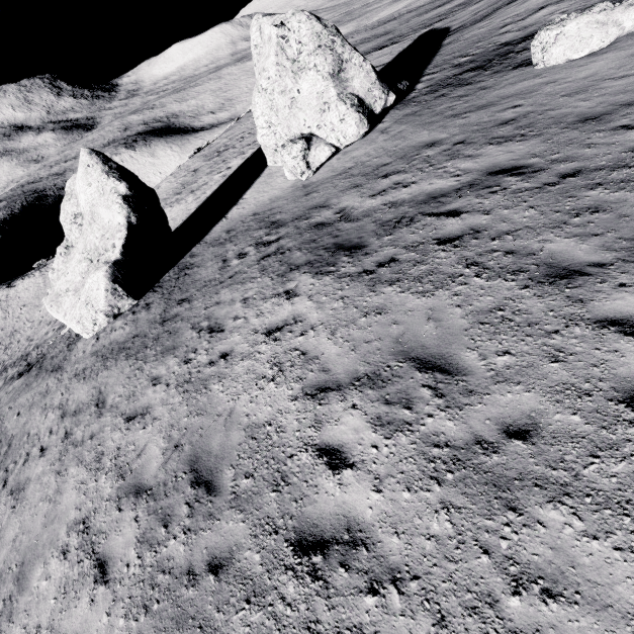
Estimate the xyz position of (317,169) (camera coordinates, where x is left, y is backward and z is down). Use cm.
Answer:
(0, -1519, -695)

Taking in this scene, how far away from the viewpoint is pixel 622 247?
4.91m

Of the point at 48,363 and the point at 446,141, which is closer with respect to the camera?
the point at 446,141

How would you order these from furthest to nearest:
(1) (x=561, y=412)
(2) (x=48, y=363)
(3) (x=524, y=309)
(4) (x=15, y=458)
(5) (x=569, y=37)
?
(2) (x=48, y=363), (5) (x=569, y=37), (4) (x=15, y=458), (3) (x=524, y=309), (1) (x=561, y=412)

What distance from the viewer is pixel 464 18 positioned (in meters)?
30.6

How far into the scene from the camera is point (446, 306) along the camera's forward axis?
5453 mm

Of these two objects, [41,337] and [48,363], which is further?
[41,337]

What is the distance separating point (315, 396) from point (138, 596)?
11.8 feet

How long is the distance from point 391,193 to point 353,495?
8281 mm

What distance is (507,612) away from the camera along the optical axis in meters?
2.84

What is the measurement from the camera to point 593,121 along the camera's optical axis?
765cm

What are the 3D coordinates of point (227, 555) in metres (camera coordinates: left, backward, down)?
(1.18, -4.28, 3.14)

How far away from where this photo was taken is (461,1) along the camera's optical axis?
45.6m

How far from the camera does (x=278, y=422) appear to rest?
542cm

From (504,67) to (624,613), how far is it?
1775 centimetres

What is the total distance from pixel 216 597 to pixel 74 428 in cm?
759

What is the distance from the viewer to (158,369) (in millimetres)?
8787

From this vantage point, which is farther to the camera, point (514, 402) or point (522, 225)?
point (522, 225)

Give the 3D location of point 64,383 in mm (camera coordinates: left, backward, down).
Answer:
(9188, -11824, 2422)

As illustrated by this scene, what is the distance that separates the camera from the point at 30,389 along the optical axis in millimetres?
13112

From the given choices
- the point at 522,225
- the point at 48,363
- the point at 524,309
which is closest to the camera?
the point at 524,309

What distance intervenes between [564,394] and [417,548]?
2.45m

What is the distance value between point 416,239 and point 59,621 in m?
8.98
